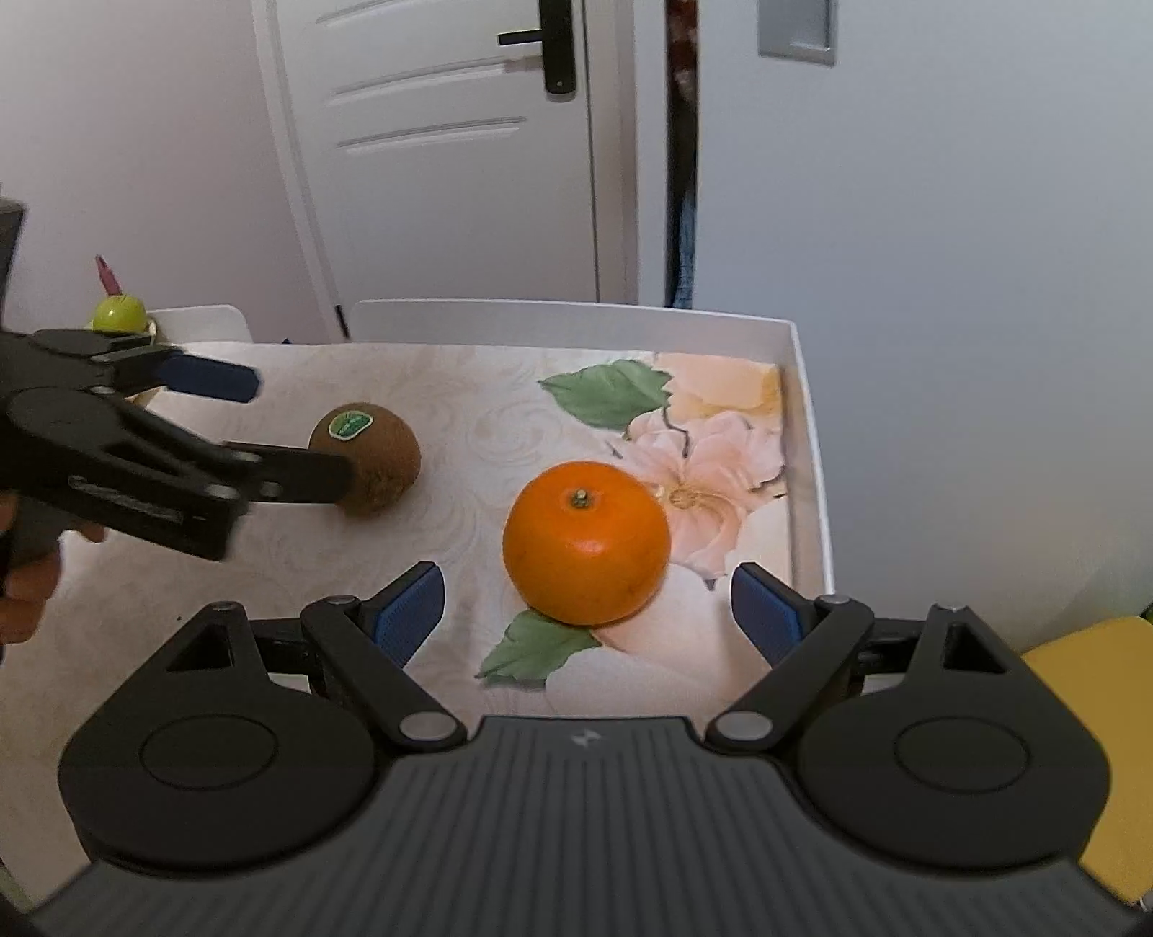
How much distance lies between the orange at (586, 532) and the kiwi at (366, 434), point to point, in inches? 4.4
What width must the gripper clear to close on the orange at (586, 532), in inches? 2.2
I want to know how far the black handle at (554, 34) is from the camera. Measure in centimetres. 82.9
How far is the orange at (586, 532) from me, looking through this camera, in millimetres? 170
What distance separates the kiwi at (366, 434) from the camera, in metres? 0.219
